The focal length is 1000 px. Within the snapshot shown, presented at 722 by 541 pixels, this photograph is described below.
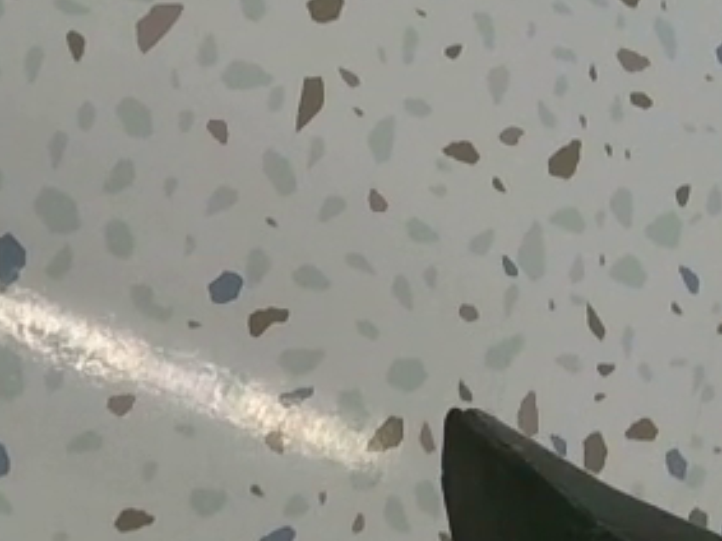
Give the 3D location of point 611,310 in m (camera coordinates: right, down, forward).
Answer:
(0.117, 0.019, 0.499)

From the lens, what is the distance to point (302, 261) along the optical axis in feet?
1.39

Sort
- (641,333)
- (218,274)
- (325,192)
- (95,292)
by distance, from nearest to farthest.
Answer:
(95,292) < (218,274) < (325,192) < (641,333)

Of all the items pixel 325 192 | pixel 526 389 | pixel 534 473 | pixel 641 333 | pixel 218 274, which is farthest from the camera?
pixel 641 333

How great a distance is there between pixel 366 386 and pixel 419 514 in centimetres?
6.0

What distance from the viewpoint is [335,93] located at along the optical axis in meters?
0.44

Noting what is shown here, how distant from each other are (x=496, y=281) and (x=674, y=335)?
10.7 cm

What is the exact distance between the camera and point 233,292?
405 mm

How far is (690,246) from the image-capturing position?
529 mm

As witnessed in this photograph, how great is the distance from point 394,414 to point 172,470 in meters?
0.10

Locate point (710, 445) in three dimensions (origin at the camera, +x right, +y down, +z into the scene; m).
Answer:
(0.169, 0.086, 0.520)

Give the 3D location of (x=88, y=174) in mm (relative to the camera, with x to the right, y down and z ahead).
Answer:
(-107, -38, 381)

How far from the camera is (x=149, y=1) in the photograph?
401 mm

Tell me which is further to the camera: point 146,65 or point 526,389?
point 526,389

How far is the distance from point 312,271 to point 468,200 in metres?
0.09

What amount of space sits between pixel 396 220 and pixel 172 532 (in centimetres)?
16.5

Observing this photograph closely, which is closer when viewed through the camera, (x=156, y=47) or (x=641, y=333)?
(x=156, y=47)

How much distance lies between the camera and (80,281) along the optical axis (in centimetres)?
37.4

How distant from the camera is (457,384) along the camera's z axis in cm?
45.2

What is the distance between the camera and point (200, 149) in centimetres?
40.5

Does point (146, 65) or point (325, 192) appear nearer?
point (146, 65)

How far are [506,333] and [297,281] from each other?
10.7cm

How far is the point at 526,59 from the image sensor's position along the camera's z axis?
19.38 inches
